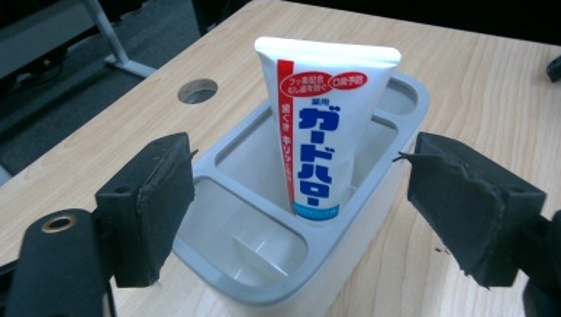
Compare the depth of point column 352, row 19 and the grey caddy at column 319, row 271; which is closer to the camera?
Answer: the grey caddy at column 319, row 271
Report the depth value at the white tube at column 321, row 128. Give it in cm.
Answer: 14.6 cm
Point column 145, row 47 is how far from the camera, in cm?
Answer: 174.5 cm
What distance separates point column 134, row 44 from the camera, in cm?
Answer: 177.5 cm
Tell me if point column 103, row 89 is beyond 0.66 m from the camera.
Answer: yes
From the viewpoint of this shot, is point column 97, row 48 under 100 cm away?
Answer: no
